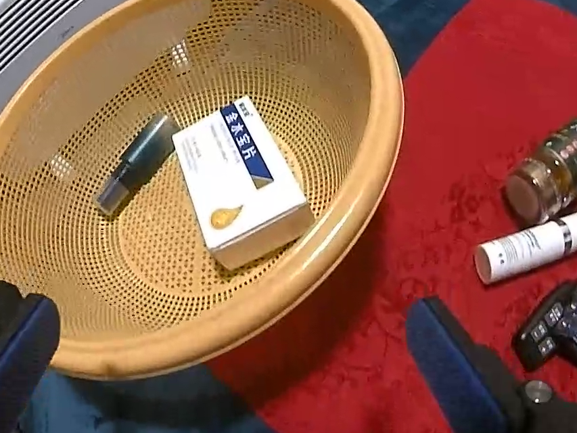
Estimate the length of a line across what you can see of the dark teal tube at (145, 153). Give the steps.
Real span: about 9.0 cm
Opposite edges: (99, 209), (173, 121)
Apparent span = sqrt((173 - 99)^2 + (209 - 121)^2) = 115 px
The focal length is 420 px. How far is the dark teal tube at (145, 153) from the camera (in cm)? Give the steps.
Depth = focal length * real span / apparent span = 420 * 9.0 / 115 = 32.9 cm
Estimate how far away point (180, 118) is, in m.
0.327
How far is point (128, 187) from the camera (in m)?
0.314
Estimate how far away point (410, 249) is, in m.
0.233
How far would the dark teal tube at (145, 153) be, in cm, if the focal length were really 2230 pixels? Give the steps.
Depth = focal length * real span / apparent span = 2230 * 9.0 / 115 = 174.5 cm
